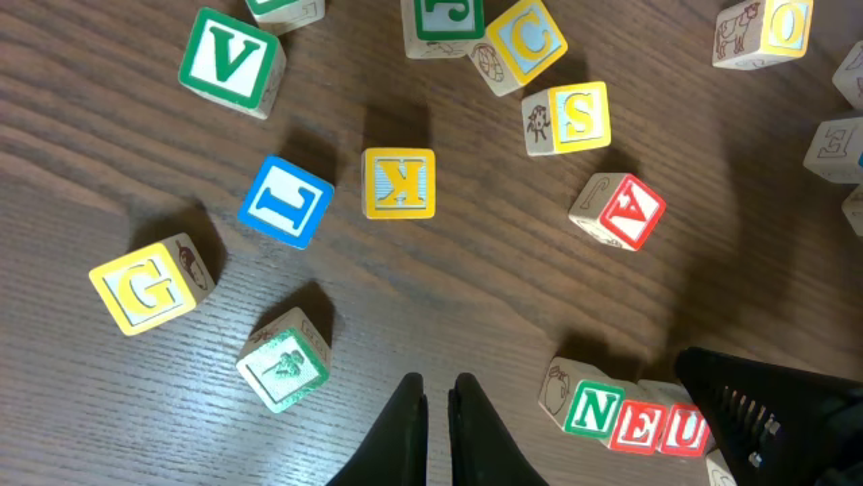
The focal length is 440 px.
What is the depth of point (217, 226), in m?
0.202
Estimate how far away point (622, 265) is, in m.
0.254
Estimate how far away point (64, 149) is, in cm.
18.4
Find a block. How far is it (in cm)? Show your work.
Pixel: (154, 284)
Edge pixels: (138, 249), (170, 319)
Size in the image = sqrt((170 - 138)^2 + (319 - 249)^2) = 77 px
True size ≈ 3.0 cm
Distance = focal length * true size / size in the image = 440 * 3.0 / 77 = 17.1 cm
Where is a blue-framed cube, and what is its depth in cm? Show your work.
Pixel: (289, 197)
Edge pixels: (252, 185), (320, 220)
Size in the image = sqrt((320 - 252)^2 + (220 - 185)^2) = 76 px
True size ≈ 3.0 cm
Distance = focal length * true size / size in the image = 440 * 3.0 / 76 = 17.4 cm
